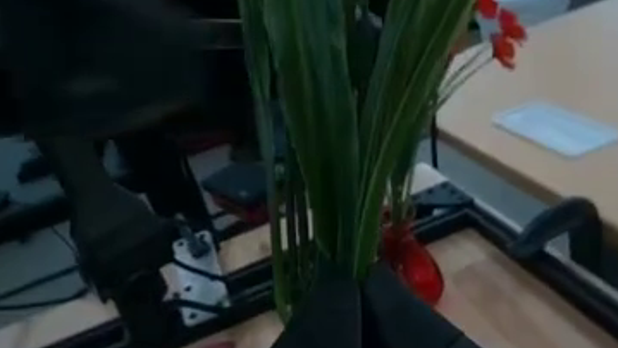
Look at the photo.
How far is it from point (505,307) over to point (556,21)?
a) 35.4 inches
b) 207.3 inches
c) 115.0 inches
d) 63.8 inches
=> a
Point (329,78) and point (556,21): which one is nearer to the camera?
a) point (329,78)
b) point (556,21)
=> a
Point (587,300) farther than point (317,21) by?
a) 14.2 inches
b) 20.9 inches
=> a
what depth is point (505,307) at
a) 9.7 inches
b) 20.0 inches
=> b
depth from camera for point (126,233)
a) 41.7 inches
b) 20.5 inches
=> b
